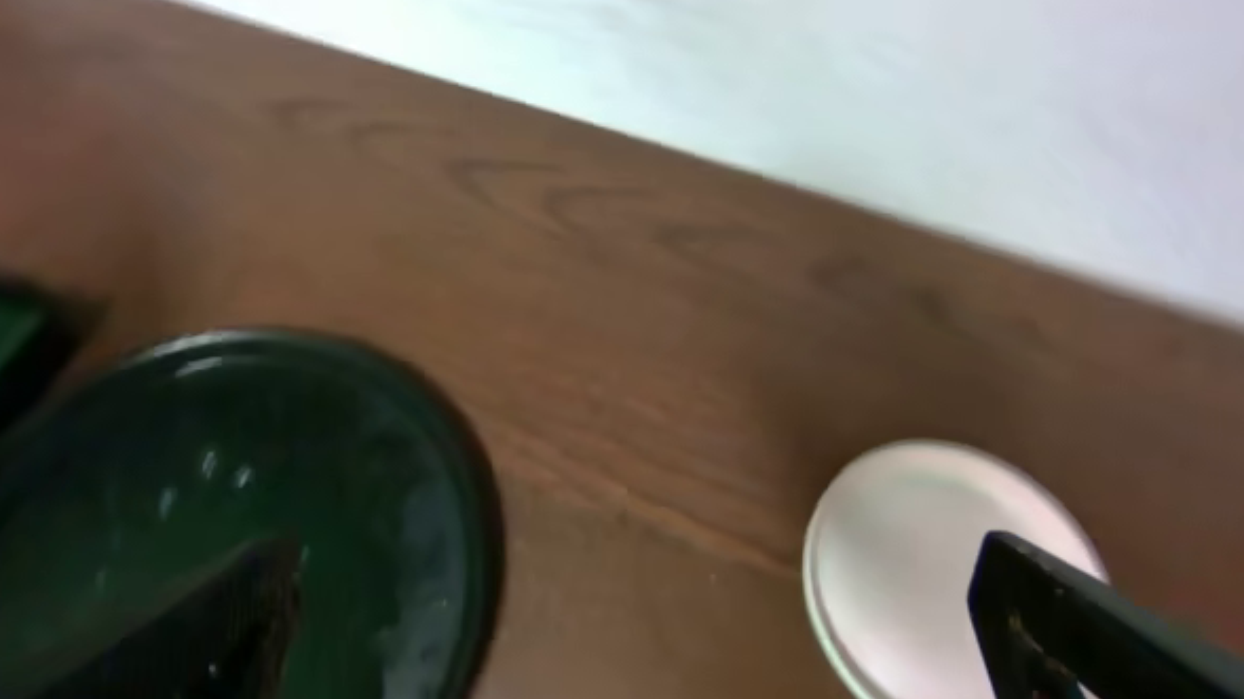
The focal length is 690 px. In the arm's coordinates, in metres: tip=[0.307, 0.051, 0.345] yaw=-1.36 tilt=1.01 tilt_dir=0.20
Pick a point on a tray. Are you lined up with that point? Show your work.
Tray: pixel (377, 471)
Where the gripper would land, going straight down: below the picture
Offset right in the picture: about -0.160 m
Offset up in the picture: about 0.156 m
Picture right, in the arm's axes = (cos(yaw), sin(yaw)) = (cos(-1.36), sin(-1.36)) = (0.209, -0.978)
Picture up, in the arm's axes = (-sin(yaw), cos(yaw)) = (0.978, 0.209)
Move = offset right * picture right + offset up * picture up = -0.160 * (0.209, -0.978) + 0.156 * (0.978, 0.209) = (0.119, 0.189) m
New position = tip + move = (0.307, 0.051) + (0.119, 0.189) = (0.426, 0.240) m
Length of the move = sqrt(0.119^2 + 0.189^2) = 0.223 m
Lined up (within 0.02 m)? 0.223 >= 0.02, so no
